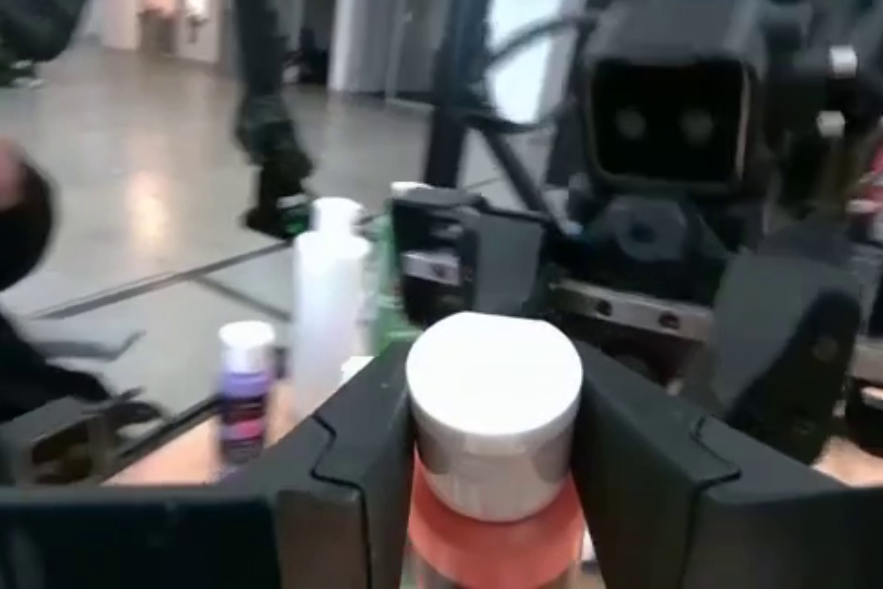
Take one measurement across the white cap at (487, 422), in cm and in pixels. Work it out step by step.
Actual span ≈ 3.3 cm
Edges: (476, 519), (500, 317)
Span in the image = √((500 − 476)² + (519 − 317)²) = 203 px
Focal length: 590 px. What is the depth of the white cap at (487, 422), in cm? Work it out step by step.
Distance = focal length × actual span ÷ span in the image = 590 × 3.3 ÷ 203 = 9.6 cm
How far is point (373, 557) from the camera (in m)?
0.07
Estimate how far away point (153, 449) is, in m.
0.40
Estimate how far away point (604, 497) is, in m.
0.08
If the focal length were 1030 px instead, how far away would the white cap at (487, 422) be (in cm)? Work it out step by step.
Distance = focal length × actual span ÷ span in the image = 1030 × 3.3 ÷ 203 = 16.7 cm
